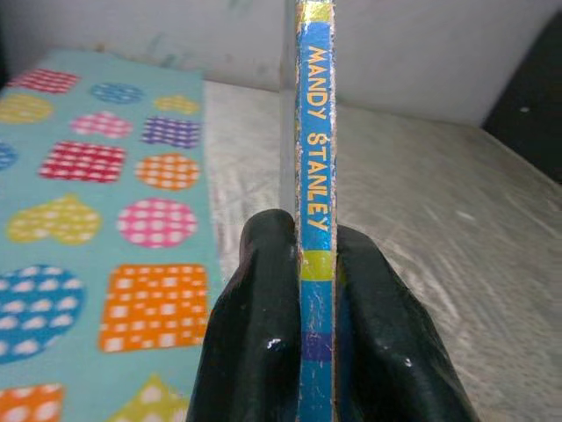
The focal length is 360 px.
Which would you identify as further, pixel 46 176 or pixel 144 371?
pixel 46 176

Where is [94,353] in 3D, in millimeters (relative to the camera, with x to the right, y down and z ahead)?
(-219, 166, 409)

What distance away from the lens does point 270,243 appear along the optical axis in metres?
0.078

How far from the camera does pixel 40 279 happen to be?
0.467 metres

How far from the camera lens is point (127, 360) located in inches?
16.23

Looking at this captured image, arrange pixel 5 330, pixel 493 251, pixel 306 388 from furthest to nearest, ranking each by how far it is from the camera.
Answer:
pixel 493 251 > pixel 5 330 > pixel 306 388

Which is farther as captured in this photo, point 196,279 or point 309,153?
point 196,279

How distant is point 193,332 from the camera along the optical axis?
461mm

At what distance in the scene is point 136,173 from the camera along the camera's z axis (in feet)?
2.268

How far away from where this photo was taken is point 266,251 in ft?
0.246

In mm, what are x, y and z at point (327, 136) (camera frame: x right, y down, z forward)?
(9, -15, 73)

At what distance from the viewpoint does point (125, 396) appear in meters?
0.383

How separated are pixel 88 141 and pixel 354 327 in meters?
0.807

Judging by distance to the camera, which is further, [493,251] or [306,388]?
[493,251]

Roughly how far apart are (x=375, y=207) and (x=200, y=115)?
1.693 feet

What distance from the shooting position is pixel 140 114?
0.873 meters

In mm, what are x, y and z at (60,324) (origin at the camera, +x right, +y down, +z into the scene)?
(-269, 138, 427)

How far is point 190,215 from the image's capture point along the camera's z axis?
0.638 meters

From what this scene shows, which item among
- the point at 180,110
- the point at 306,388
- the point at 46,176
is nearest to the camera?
the point at 306,388

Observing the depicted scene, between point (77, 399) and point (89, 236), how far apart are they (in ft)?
0.814

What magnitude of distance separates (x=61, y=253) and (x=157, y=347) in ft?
0.675

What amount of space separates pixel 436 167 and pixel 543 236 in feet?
1.105

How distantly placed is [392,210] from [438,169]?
14.55 inches
